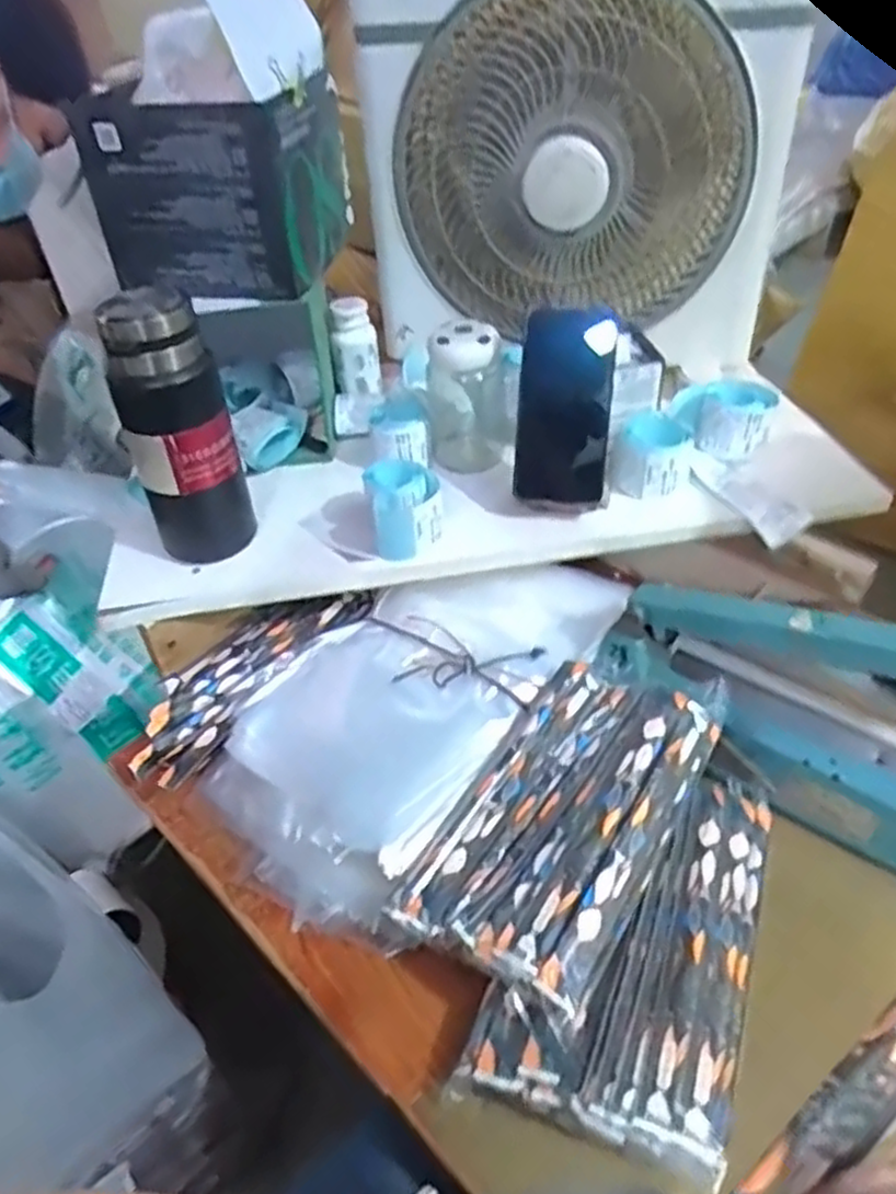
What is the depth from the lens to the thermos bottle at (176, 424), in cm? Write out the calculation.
Edge pixels: (137, 288), (216, 562)
Actual size parallel to the image plane ≈ 23.2 cm
Size in pixels = √((216 − 137)² + (562 − 288)²) = 285 px
Focal length ≈ 800 px
Depth = focal length × actual size / size in pixels = 800 × 23.2 / 285 = 65.1 cm
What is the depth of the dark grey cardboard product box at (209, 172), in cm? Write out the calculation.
Edge pixels: (85, 179), (347, 179)
Actual size parallel to the image plane ≈ 23.7 cm
Size in pixels = 347 − 85 = 262 px
Depth = focal length × actual size / size in pixels = 800 × 23.7 / 262 = 72.4 cm
